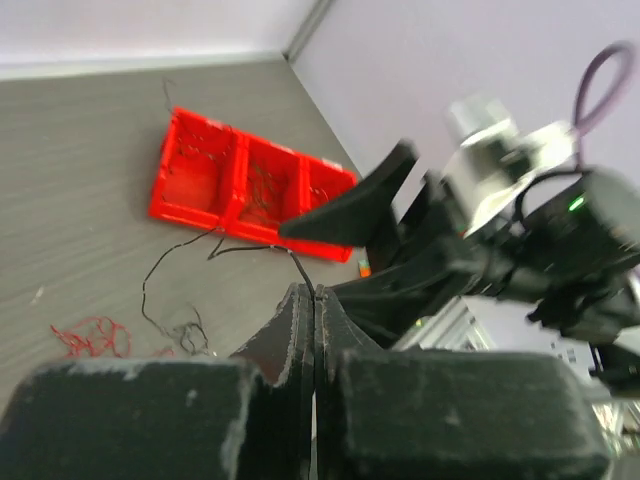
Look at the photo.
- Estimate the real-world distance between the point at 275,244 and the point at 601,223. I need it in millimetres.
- 531 mm.
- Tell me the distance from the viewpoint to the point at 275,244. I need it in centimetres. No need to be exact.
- 70 cm.
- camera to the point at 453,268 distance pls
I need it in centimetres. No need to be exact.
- 21 cm.
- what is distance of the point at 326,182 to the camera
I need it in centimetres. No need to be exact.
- 79 cm.
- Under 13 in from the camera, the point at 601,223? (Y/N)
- Y.
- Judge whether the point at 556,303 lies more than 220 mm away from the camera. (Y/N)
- Y.
